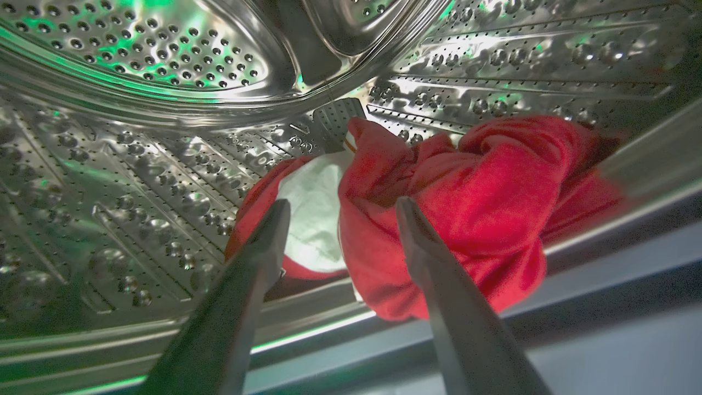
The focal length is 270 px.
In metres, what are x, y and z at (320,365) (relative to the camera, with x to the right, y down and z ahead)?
(-0.014, 0.089, 0.136)

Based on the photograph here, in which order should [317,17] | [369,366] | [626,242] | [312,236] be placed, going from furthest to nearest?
1. [317,17]
2. [312,236]
3. [369,366]
4. [626,242]

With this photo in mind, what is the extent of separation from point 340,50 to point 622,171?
0.30 metres

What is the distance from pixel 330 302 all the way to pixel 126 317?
0.343ft

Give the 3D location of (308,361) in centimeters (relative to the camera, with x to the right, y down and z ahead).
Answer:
(-2.0, 8.8, 13.8)

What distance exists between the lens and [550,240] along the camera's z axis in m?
0.12

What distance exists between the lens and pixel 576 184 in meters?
0.12

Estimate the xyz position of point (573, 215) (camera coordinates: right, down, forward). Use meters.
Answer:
(0.098, 0.011, 0.115)

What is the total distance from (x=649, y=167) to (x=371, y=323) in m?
0.14

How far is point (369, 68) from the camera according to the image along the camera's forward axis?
0.34m

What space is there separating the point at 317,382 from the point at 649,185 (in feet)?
0.55

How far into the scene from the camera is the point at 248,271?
0.252 ft

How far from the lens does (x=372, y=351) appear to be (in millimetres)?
137

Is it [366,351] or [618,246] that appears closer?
[618,246]

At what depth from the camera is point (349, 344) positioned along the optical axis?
141mm

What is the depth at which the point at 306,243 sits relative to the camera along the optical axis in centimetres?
17.1

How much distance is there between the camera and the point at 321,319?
0.15m

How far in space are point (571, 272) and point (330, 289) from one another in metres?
0.12

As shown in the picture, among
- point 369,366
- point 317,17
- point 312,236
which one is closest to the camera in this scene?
point 369,366

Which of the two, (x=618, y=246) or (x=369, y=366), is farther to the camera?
(x=369, y=366)

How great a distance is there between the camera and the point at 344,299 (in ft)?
0.51

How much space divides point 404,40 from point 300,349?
1.082ft

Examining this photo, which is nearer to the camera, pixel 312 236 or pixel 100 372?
pixel 100 372
